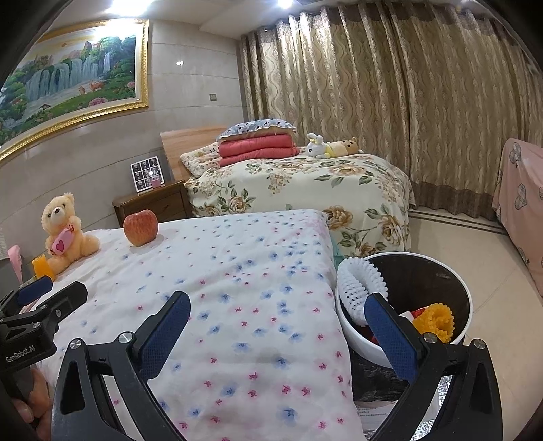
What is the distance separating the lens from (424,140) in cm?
136.1

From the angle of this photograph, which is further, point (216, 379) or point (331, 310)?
point (331, 310)

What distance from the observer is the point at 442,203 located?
1.494 meters

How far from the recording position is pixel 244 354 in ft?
0.548

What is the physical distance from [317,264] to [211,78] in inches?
96.49

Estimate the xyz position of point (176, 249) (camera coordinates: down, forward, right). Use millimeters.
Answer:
(34, 387, -201)

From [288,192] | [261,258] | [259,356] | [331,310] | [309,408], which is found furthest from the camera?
[288,192]

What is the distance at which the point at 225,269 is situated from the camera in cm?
29.5

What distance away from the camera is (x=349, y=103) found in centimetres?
162.9

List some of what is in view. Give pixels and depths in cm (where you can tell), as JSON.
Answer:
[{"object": "white foam net", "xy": [360, 288]}, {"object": "white trash bin", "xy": [451, 271], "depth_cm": 23.0}]

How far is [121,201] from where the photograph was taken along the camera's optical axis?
1.141 metres

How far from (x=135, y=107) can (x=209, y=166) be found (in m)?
0.896

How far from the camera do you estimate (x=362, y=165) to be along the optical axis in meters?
0.942

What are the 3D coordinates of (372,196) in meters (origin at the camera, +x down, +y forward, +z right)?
(-0.153, 0.812, 0.411)

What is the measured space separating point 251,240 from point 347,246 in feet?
2.172

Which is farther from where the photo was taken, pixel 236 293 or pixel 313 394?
pixel 236 293

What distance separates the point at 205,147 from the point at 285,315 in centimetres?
188.8

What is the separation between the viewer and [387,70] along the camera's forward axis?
126.5 cm
